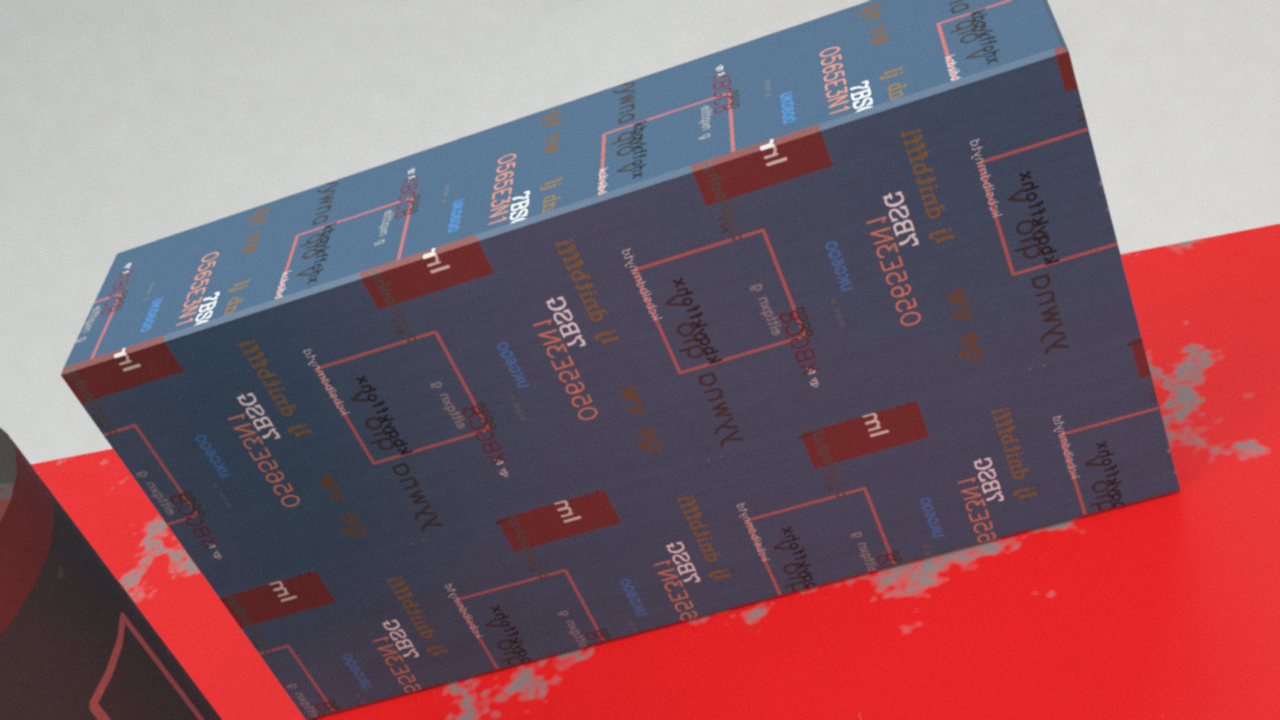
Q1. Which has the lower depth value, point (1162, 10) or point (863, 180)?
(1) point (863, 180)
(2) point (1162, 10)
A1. (1)

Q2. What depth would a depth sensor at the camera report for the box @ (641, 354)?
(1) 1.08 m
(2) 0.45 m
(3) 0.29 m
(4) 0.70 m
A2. (3)

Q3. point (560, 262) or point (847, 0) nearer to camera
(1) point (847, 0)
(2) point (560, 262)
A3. (2)

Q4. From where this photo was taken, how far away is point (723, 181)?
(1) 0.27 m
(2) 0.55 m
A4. (1)

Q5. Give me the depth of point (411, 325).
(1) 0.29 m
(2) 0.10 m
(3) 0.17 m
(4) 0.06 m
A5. (1)

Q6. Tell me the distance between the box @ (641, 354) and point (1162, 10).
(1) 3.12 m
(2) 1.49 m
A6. (2)

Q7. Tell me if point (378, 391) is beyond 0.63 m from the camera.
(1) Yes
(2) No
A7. (2)

